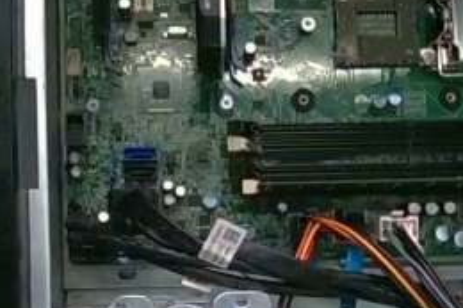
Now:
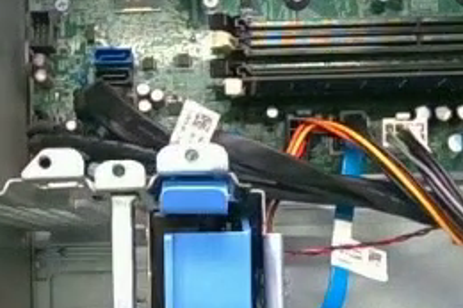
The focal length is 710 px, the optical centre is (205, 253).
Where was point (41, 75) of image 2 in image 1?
[76, 171]
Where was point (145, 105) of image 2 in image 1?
[169, 199]
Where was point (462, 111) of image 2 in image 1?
[447, 206]
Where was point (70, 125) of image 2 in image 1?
[102, 216]
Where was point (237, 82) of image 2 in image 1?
[253, 183]
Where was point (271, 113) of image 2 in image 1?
[281, 207]
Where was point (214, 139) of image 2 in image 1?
[240, 249]
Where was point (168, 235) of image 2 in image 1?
out of view
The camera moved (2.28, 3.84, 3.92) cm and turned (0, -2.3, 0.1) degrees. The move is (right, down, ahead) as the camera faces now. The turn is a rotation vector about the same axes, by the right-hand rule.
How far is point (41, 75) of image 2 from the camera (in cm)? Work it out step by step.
Same point in image 1: (76, 171)
Lens distortion: small
Corrected for the turn = (76, 171) rotated by (0, 2.3, -0.1) degrees = (105, 172)
Disparity in y = 172 - 75 = 97 px
Pixels from centre = 172 - 253 = -81 px
Depth = (focal length * move down - pixels from centre * move ahead) / disparity = (710 * 3.84 - (-81) * 3.92) / 97 = (2726.4 - (-317.52)) / 97 = 3043.92 / 97 = 31.4 cm
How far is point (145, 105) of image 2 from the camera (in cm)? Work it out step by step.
Same point in image 1: (169, 199)
Lens distortion: small
Corrected for the turn = (169, 199) rotated by (0, 2.3, -0.1) degrees = (197, 199)
Disparity in y = 199 - 105 = 94 px
Pixels from centre = 199 - 253 = -54 px
Depth = (focal length * move down - pixels from centre * move ahead) / disparity = (710 * 3.84 - (-54) * 3.92) / 94 = (2726.4 - (-211.68)) / 94 = 2938.08 / 94 = 31.3 cm
